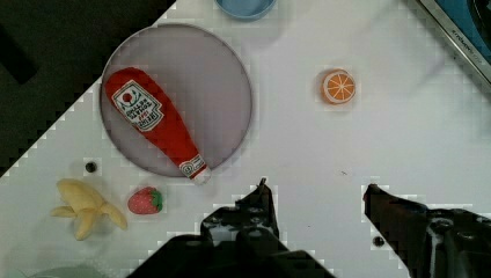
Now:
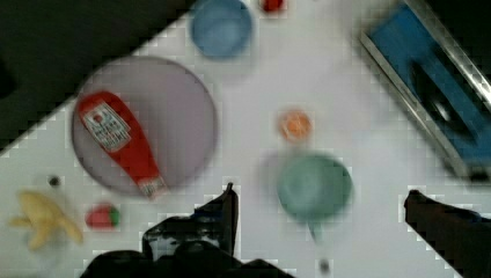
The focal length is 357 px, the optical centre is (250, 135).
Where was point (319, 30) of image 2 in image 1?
[271, 49]
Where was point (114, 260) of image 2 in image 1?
on the gripper
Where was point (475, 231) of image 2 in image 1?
on the gripper
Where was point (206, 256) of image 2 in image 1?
on the gripper
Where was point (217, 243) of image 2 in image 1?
on the gripper
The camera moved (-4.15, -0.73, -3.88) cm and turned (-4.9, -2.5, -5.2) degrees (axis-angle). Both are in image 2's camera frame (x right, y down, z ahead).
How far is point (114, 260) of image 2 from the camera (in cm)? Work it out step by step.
Match in image 1: it moves with the camera, so can't triangulate
Depth ≈ 9.6 cm
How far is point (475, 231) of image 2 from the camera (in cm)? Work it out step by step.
Match in image 1: it moves with the camera, so can't triangulate
Depth ≈ 12.1 cm
